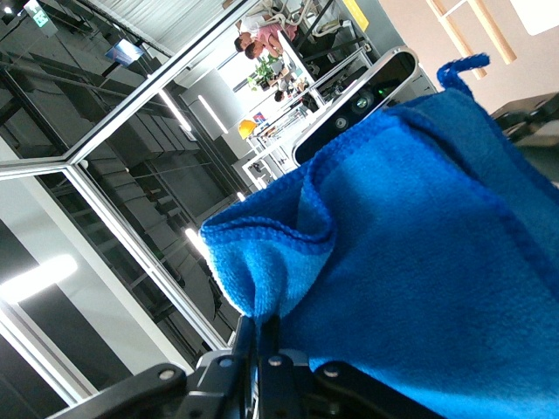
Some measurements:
Input: Find the towel and give the pixel.
Output: (419, 245)
Input: Guess how far the surface at (350, 401) is from the lens. A rough figure will do.
Output: Approximately 10 cm.
Input: Which is the far one, the surface at (465, 185) or the surface at (417, 49)?
Output: Looks like the surface at (417, 49).
